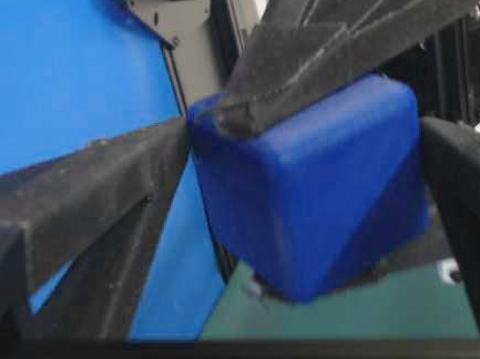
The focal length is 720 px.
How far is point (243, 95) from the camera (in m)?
0.152
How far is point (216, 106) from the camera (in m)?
0.154
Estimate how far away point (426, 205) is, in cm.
16.7
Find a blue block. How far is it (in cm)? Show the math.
Location: (314, 198)
Edge pixels: (303, 112), (327, 291)
Size in pixels = sqrt((327 - 303)^2 + (291 - 112)^2) = 181 px
Real size ≈ 3.9 cm
Depth = focal length * real size / size in pixels = 720 * 3.9 / 181 = 15.5 cm
